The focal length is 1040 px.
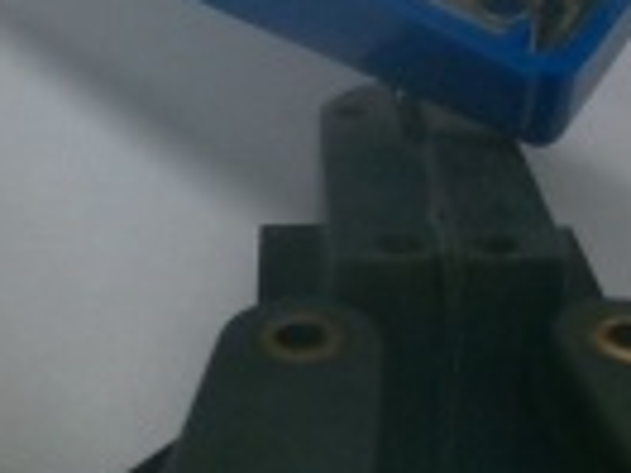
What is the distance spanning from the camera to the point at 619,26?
86 millimetres

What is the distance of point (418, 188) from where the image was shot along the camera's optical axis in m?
0.08

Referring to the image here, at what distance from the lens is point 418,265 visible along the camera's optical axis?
2.98 inches

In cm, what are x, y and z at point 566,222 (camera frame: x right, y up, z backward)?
(2.8, 0.2, -11.5)

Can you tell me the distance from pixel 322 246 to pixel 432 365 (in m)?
0.01

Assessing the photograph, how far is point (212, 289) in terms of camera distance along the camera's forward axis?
11.2 cm

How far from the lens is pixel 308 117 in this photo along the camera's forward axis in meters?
0.12

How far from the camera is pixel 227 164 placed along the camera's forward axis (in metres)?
0.12

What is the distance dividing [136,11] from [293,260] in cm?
5.6

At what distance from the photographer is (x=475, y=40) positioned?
8.3 cm

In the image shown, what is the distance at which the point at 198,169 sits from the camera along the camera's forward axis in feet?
0.39

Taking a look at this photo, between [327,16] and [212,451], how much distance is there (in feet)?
0.15

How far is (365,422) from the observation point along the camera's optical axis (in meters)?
0.06

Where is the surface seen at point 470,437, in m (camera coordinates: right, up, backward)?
(0.011, -0.014, -0.077)

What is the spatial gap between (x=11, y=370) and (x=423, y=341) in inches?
2.00

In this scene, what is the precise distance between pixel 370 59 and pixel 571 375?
0.03 m

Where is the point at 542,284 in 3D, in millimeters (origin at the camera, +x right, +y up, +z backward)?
(16, -3, -76)
